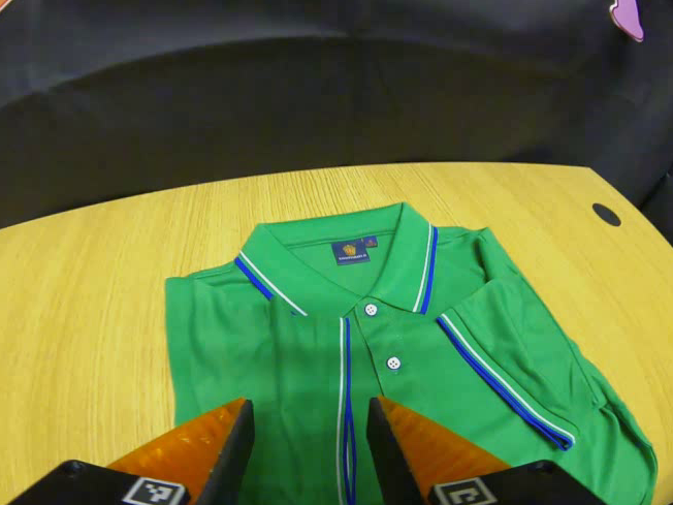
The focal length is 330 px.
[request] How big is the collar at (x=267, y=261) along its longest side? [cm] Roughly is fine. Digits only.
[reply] 16
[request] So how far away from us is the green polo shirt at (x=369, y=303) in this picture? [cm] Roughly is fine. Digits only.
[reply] 23
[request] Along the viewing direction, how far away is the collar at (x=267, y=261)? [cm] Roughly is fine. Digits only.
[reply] 26
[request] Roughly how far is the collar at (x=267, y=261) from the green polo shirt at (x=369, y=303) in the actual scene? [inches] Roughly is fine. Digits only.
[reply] 3
